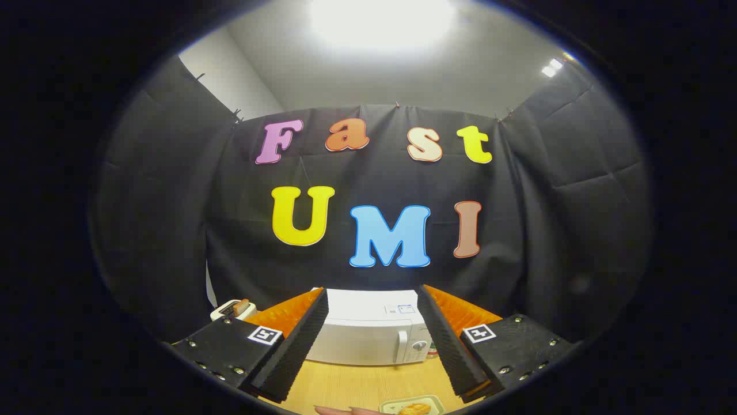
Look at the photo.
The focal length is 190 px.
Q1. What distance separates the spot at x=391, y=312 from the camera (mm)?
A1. Estimated at 487mm.

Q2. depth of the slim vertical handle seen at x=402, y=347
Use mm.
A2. Maybe 381mm.

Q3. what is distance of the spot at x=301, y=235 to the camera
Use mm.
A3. It's about 774mm away.

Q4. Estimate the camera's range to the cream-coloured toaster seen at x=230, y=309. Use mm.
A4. 440mm or so.

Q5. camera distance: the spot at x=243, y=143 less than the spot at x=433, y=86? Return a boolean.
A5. True

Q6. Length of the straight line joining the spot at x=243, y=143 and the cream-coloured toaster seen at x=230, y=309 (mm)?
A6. The distance is about 1001mm.

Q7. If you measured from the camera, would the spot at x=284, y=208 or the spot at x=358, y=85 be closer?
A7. Should be the spot at x=284, y=208.

